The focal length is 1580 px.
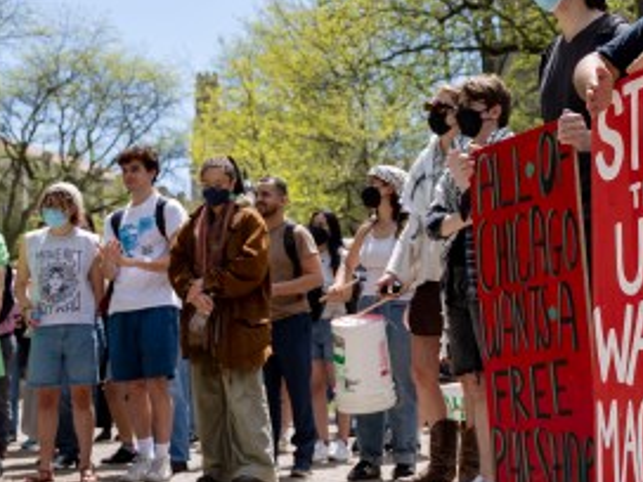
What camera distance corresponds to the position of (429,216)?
7.92 metres

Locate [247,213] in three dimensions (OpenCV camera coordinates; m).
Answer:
(-0.45, -0.17, 9.64)

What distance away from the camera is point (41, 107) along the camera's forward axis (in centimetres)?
6487

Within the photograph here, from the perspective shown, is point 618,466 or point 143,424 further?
point 143,424

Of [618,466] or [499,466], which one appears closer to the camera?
[618,466]

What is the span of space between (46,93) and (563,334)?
60602mm

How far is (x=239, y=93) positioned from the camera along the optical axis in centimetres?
4632

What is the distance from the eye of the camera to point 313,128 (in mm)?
37743

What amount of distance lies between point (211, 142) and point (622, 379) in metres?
41.7

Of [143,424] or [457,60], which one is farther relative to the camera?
[457,60]

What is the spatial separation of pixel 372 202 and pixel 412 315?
3368 mm

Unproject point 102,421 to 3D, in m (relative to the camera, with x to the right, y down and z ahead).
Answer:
(-2.10, 1.74, 15.47)

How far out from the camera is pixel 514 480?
6.14 m

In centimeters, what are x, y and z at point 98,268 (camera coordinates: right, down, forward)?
(-148, 18, 1063)

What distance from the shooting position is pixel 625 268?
485 cm

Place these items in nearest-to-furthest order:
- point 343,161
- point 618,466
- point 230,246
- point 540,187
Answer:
point 618,466 → point 540,187 → point 230,246 → point 343,161

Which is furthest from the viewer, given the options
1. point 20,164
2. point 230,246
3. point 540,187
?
point 20,164

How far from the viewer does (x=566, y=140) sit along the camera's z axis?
5.29 meters

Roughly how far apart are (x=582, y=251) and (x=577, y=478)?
84cm

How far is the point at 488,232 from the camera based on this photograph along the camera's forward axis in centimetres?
633

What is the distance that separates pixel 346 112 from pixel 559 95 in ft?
102

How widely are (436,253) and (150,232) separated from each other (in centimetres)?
268

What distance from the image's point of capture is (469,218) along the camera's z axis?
23.9 ft
